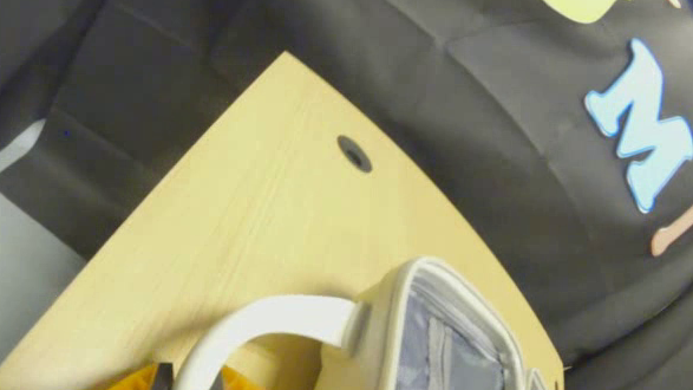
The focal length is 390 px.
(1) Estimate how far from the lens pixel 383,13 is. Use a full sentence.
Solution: The distance from the camera to pixel 383,13 is 77.2 centimeters.
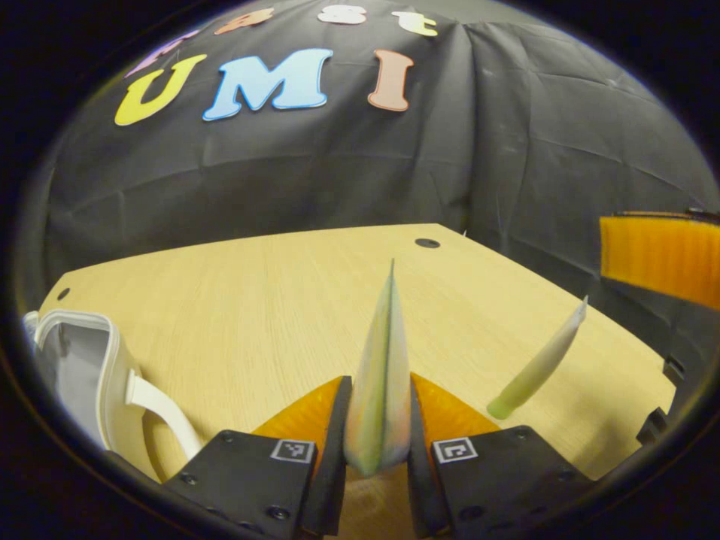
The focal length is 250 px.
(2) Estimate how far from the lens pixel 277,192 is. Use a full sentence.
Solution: The distance from the camera to pixel 277,192 is 72.6 centimeters.
